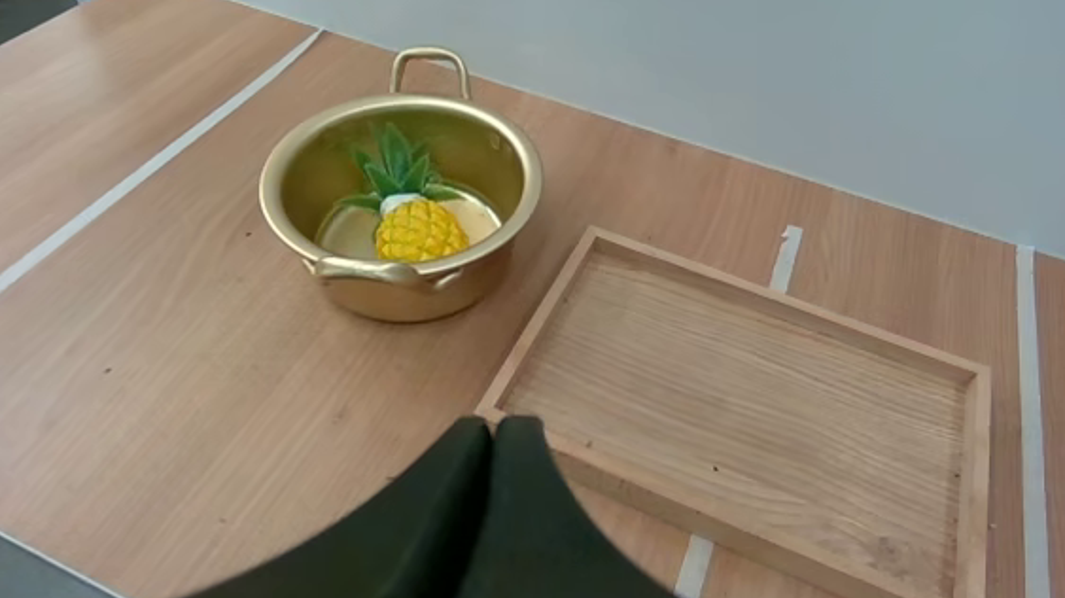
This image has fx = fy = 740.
How long is the empty wooden tray at (x=755, y=417) physically? Tell me briefly.
Answer:
The real-world length of the empty wooden tray at (x=755, y=417) comes to approximately 26.0 centimeters.
How far does the empty wooden tray at (x=755, y=417) lie from the point of view of this shot? Tell me briefly.
Answer:
The distance from the camera to the empty wooden tray at (x=755, y=417) is 41.3 centimeters.
I want to know how far the gold pot at (x=371, y=292) is from the camera. Tell me briefly.
Answer:
Seen from the camera, the gold pot at (x=371, y=292) lies at a depth of 41.3 centimeters.
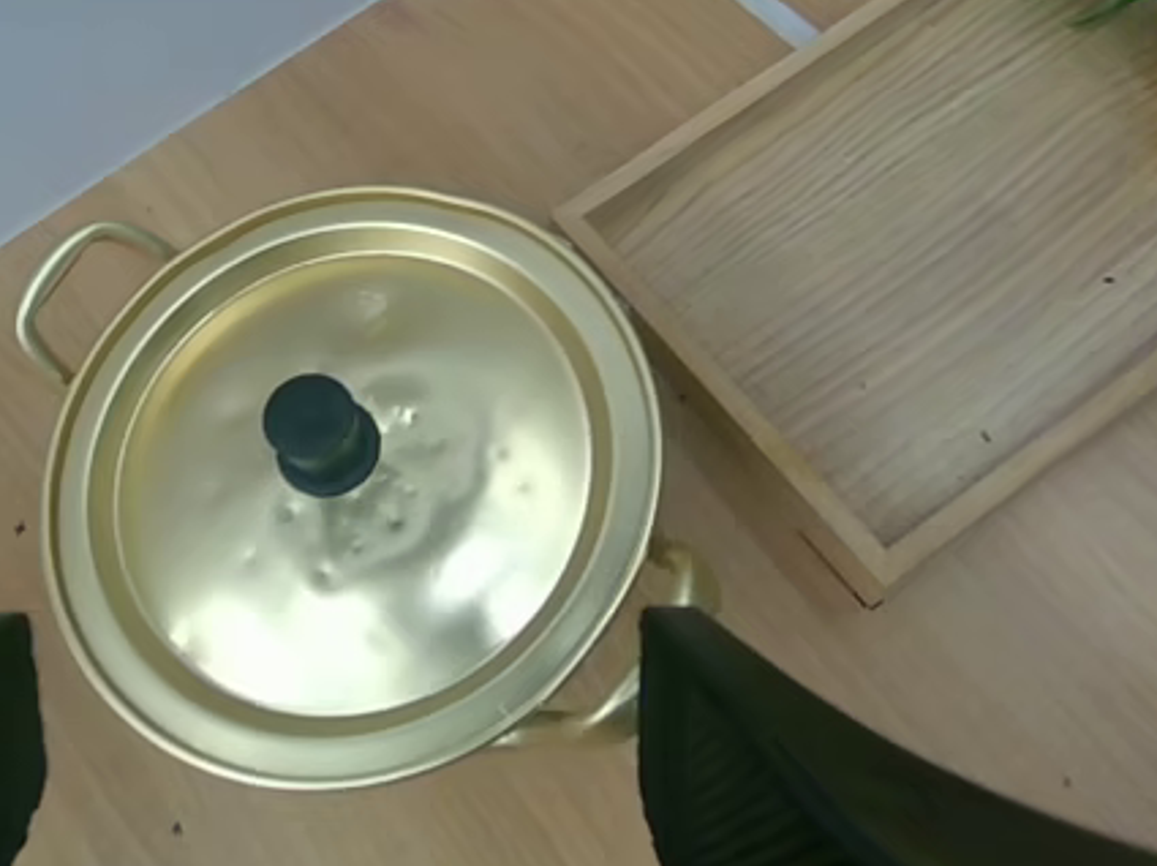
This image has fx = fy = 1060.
How far does the lid at (x=431, y=562) lie from the point of view of this shot? Tell me briefly.
Answer:
The distance from the camera to the lid at (x=431, y=562) is 26.7 centimeters.
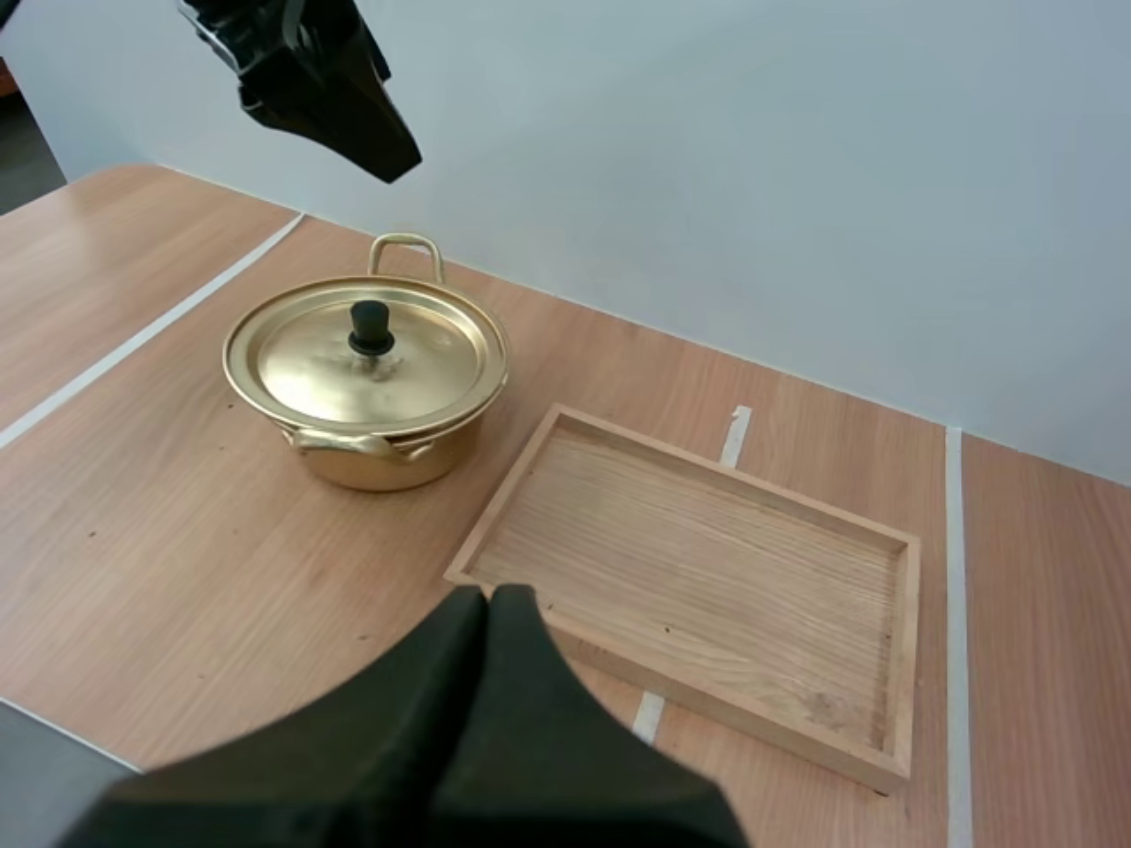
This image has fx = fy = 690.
How far does the lid at (x=366, y=359) lie from the point of view of this shot? Tell me briefly.
Answer:
The distance from the camera to the lid at (x=366, y=359) is 41.9 centimeters.
